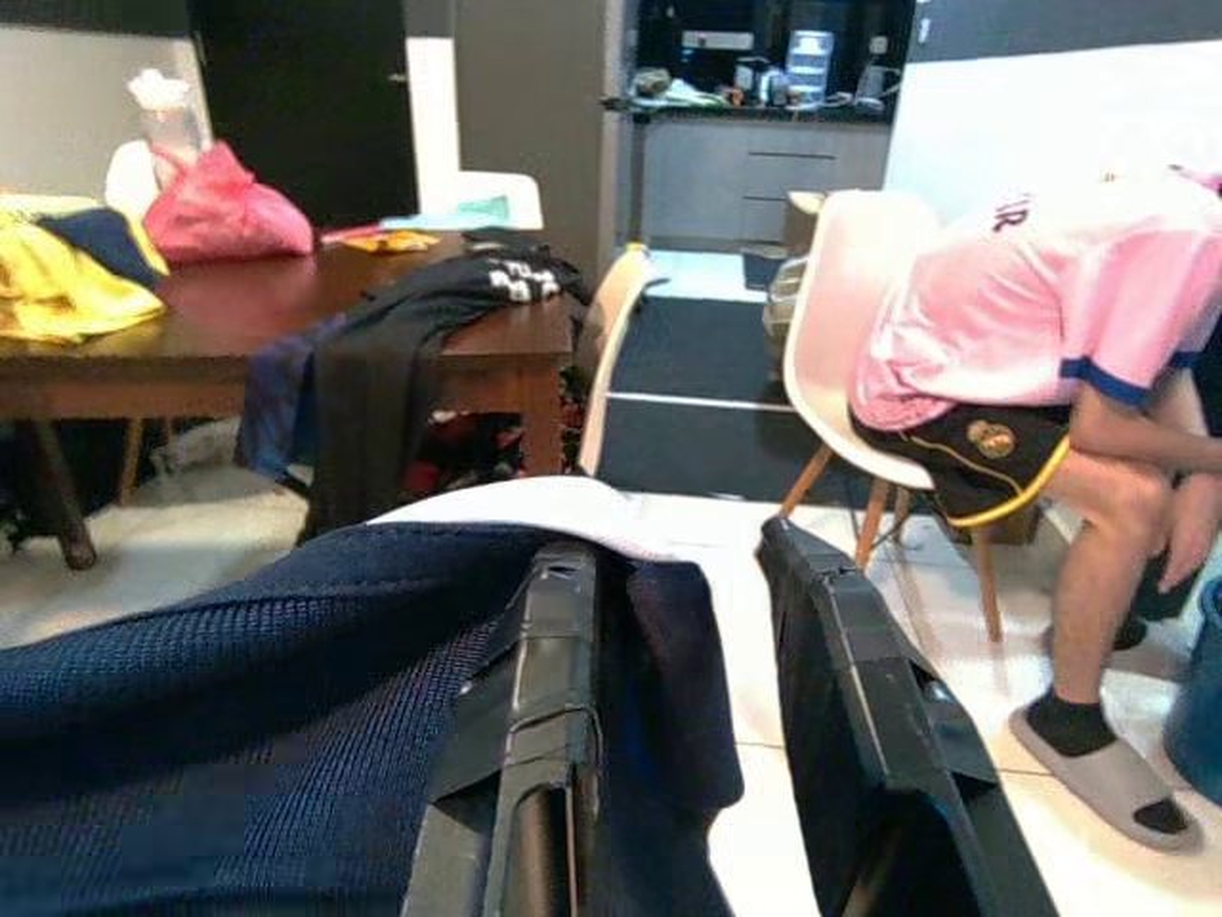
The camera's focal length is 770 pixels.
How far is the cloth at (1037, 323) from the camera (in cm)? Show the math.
True size: about 28.2 cm
Edges: (1024, 195), (1046, 404)
Size in pixels = sqrt((1046 - 1024)^2 + (404 - 195)^2) = 210 px
Distance = focal length * true size / size in pixels = 770 * 28.2 / 210 = 103.4 cm
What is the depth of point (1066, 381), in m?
0.985
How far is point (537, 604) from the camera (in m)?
0.082
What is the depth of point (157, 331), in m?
0.869
